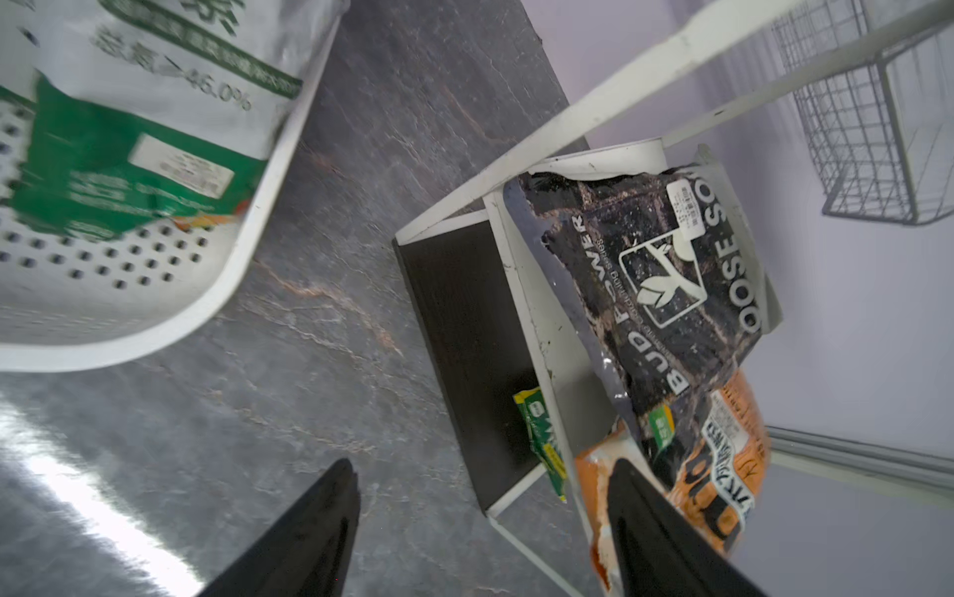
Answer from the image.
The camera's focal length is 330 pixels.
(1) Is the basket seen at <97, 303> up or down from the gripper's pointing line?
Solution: down
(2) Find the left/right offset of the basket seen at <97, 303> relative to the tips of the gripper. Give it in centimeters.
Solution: 26cm left
